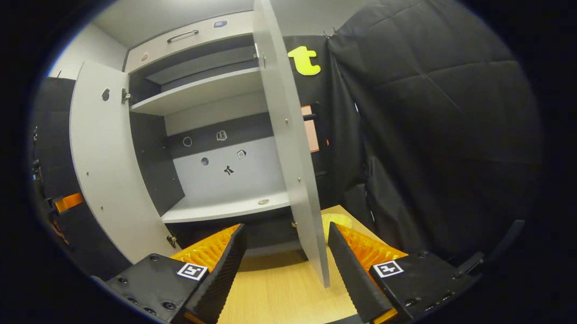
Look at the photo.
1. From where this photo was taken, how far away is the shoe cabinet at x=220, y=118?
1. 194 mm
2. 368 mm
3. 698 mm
3
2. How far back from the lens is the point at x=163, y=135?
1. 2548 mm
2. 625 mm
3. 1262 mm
2
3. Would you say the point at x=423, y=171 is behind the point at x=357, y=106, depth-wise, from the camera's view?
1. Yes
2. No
2
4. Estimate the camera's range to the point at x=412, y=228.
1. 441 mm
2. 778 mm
2
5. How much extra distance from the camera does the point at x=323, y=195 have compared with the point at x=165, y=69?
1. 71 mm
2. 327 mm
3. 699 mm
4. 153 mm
3
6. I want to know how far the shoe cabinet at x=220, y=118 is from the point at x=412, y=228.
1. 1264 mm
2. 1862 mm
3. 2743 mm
1
